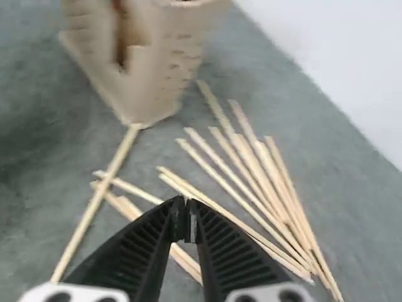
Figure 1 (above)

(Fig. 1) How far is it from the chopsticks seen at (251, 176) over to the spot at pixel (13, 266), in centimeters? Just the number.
23.4
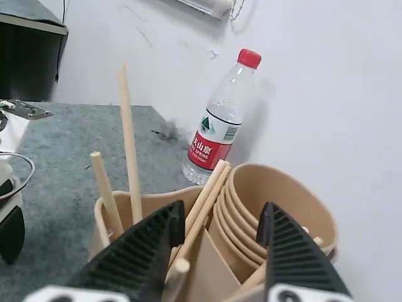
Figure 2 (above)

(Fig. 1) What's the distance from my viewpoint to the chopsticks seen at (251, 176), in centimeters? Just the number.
32.2
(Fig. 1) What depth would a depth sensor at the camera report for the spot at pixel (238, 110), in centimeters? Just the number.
34.9
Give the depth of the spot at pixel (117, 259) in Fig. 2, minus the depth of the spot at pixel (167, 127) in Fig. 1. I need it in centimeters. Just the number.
-22.1
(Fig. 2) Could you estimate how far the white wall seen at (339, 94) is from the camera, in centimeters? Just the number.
36.7
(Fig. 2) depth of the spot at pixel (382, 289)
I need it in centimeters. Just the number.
35.7
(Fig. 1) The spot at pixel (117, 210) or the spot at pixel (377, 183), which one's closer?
spot at pixel (117, 210)
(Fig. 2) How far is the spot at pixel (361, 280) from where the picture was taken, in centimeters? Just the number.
37.4
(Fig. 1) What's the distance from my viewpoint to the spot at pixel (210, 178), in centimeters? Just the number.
30.2
